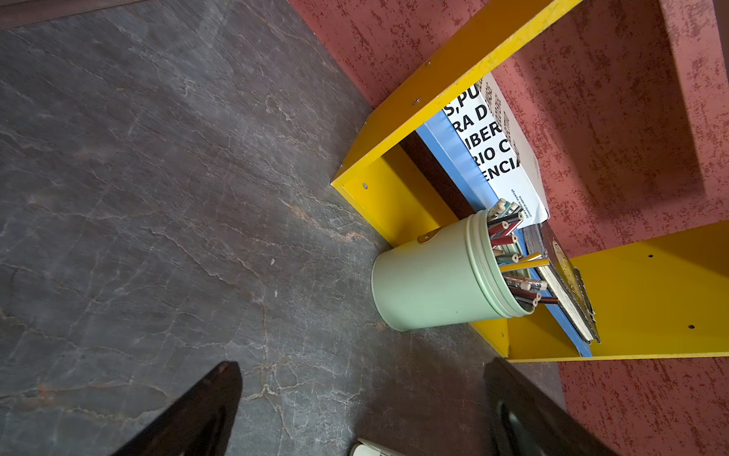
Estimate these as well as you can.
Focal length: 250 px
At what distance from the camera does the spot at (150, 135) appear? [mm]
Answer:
215mm
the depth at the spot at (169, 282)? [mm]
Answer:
191mm
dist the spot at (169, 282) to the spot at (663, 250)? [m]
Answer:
0.731m
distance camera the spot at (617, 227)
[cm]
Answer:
55.9cm
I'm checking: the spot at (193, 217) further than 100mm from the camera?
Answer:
Yes
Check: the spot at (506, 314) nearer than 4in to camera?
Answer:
No
